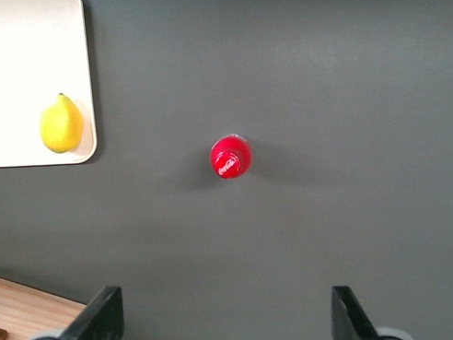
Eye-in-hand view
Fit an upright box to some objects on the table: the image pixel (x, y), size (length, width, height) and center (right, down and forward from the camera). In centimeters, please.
- red bottle: [230, 158], [4.5, 4.4, 15.7], [0.8, -2.2, 46.7] cm

